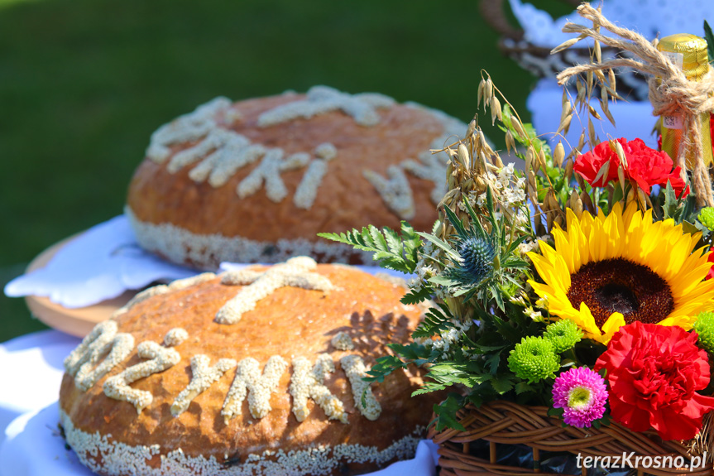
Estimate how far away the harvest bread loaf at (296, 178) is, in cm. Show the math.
Edge pixels: (129, 184), (444, 171)
Physical size ≈ 36.1 cm
Size in pixels = √((444 − 129)² + (184 − 171)²) = 315 px
Focal length ≈ 2120 px
Depth = focal length × physical size ÷ size in pixels = 2120 × 36.1 ÷ 315 = 243.0 cm
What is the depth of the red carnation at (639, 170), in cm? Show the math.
Edge pixels: (573, 166), (684, 182)
Physical size ≈ 8.4 cm
Size in pixels = √((684 − 573)² + (182 − 166)²) = 112 px
Depth = focal length × physical size ÷ size in pixels = 2120 × 8.4 ÷ 112 = 159.0 cm
